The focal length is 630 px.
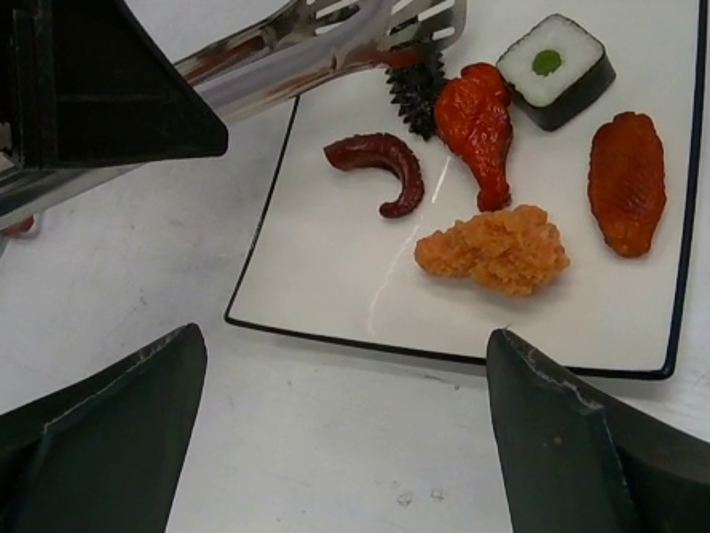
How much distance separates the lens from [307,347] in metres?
0.331

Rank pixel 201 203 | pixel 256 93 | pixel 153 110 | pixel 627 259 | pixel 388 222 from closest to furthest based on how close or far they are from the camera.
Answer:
1. pixel 153 110
2. pixel 627 259
3. pixel 256 93
4. pixel 388 222
5. pixel 201 203

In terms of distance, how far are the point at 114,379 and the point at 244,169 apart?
29.9 cm

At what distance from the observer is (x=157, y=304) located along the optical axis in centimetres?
38.8

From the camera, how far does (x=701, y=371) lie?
0.811 feet

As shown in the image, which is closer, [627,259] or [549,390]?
[549,390]

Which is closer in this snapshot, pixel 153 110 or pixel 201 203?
pixel 153 110

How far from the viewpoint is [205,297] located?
0.373 metres

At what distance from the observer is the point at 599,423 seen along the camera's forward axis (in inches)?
3.44

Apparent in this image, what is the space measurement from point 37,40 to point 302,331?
0.176 metres

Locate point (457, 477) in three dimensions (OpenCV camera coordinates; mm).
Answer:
(45, 94, 275)

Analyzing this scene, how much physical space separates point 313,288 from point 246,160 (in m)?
0.115

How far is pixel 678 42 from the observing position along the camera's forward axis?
0.960ft

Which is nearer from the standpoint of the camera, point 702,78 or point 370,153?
point 702,78

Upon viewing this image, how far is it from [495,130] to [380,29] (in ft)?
0.244

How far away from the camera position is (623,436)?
83 mm

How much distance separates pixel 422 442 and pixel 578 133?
0.164m

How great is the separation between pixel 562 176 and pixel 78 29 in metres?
0.211

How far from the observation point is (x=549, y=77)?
0.289 metres

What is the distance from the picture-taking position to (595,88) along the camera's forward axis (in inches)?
11.49

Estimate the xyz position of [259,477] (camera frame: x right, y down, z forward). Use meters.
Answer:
(-0.048, 0.107, 0.317)

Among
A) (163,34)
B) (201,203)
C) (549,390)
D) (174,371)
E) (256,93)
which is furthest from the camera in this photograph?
(163,34)

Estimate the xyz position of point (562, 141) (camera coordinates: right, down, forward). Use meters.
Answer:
(0.100, -0.060, 0.299)
